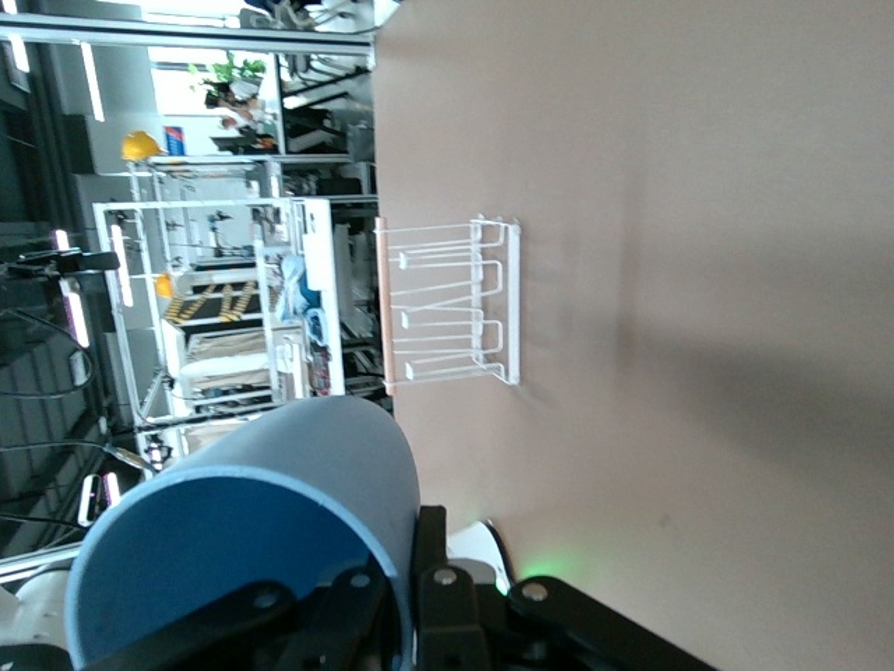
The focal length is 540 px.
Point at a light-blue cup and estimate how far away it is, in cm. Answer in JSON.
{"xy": [309, 489], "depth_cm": 11.4}
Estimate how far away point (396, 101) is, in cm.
119.3
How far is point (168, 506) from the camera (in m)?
0.146
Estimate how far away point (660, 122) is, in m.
0.471
